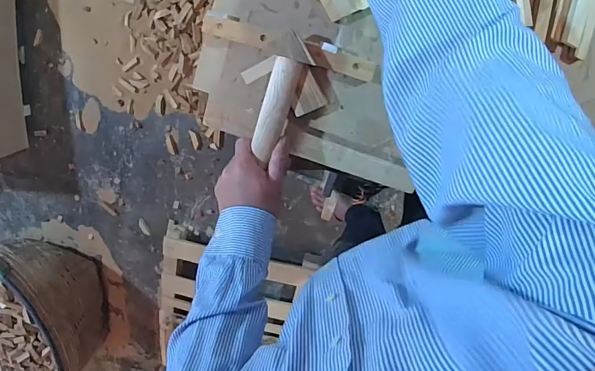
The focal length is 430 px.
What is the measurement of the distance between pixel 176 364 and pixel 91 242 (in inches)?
61.31

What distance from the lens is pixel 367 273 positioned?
18.10 inches

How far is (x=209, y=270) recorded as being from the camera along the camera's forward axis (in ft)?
1.768

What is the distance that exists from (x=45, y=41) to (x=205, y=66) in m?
1.373

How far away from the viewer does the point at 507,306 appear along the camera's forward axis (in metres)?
0.215

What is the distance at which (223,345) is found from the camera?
450mm

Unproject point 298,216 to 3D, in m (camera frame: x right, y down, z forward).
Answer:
(0.006, 0.115, 1.584)

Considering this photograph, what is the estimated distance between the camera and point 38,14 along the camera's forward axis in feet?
4.809

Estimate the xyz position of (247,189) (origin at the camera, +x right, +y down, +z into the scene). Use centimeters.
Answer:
(-6.6, 0.5, 56.7)

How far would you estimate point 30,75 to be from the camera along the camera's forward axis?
5.123 ft

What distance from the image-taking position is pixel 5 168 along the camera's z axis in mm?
1759

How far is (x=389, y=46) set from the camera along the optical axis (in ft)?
1.142

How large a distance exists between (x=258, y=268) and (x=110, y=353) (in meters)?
1.934

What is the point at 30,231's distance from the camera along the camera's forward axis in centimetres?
178.9

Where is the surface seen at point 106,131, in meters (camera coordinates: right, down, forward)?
(-0.768, -0.210, 1.583)
